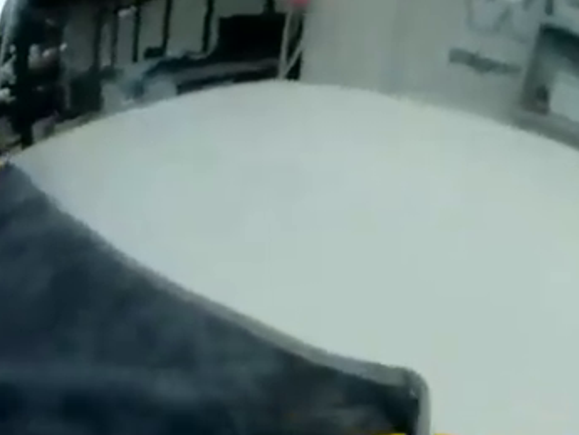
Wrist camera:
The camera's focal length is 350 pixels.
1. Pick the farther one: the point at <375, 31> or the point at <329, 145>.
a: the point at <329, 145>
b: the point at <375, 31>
b: the point at <375, 31>
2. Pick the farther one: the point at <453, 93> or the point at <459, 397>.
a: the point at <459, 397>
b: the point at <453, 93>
b: the point at <453, 93>
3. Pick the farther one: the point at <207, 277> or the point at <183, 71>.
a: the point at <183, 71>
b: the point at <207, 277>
a: the point at <183, 71>
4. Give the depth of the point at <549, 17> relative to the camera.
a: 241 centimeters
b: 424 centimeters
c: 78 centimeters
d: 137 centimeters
d: 137 centimeters
